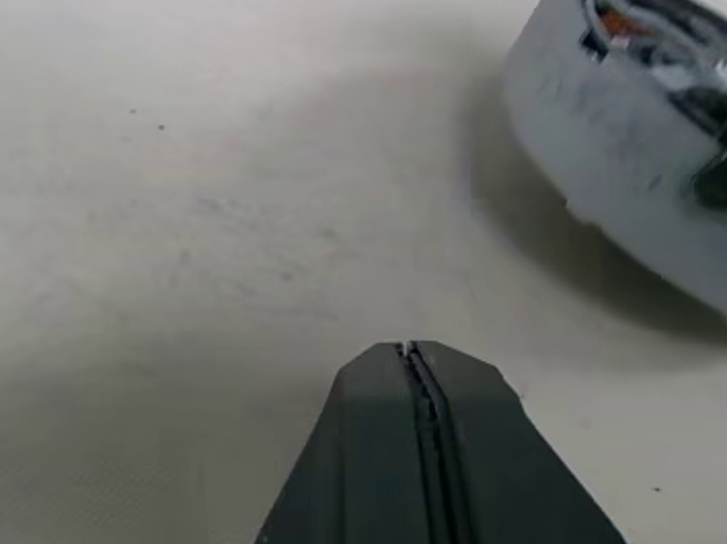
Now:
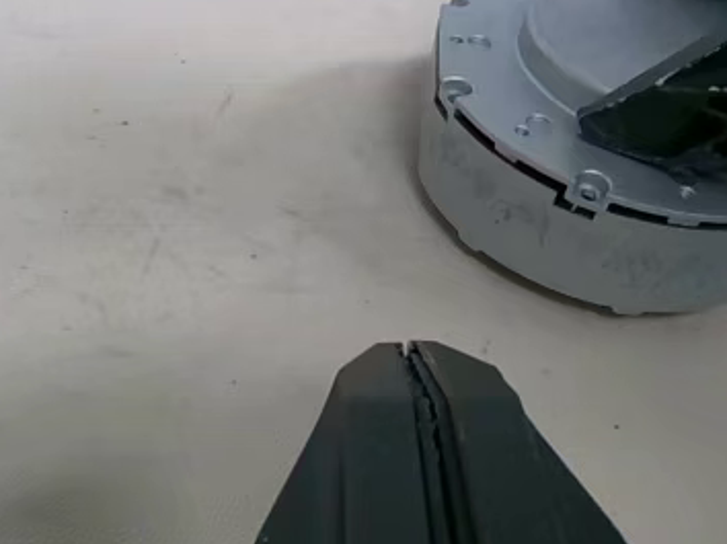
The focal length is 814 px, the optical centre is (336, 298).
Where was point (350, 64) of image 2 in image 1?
[395, 85]
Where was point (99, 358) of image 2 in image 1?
[117, 372]
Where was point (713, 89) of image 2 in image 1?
moved
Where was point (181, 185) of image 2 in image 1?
[215, 196]
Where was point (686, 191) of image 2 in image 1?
moved
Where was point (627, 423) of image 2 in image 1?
[668, 486]
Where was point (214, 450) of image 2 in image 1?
[232, 482]
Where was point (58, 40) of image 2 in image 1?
[98, 36]
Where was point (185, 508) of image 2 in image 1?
[198, 542]
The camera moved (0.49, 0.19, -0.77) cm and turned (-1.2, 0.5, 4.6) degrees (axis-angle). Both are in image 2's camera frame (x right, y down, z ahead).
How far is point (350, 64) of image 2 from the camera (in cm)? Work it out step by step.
Same point in image 1: (395, 85)
Lens distortion: small
Without the rotation = (395, 85) rotated by (1.2, -0.5, -4.6) degrees = (370, 63)
Disparity in x = 370 - 350 = 20 px
Pixels from centre = 370 - 336 = 34 px
Depth = (focal length * move right - pixels from centre * move ahead) / disparity = (814 * 0.49 - 34 * (-0.77)) / 20 = (398.86 - (-26.18)) / 20 = 425.04 / 20 = 21.3 cm
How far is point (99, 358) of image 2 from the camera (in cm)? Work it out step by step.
Same point in image 1: (117, 372)
Lens distortion: small
Without the rotation = (117, 372) rotated by (1.2, -0.5, -4.6) degrees = (116, 373)
Disparity in x = 116 - 99 = 17 px
Pixels from centre = 116 - 336 = -220 px
Depth = (focal length * move right - pixels from centre * move ahead) / disparity = (814 * 0.49 - (-220) * (-0.77)) / 17 = (398.86 - 169.4) / 17 = 229.46 / 17 = 13.5 cm
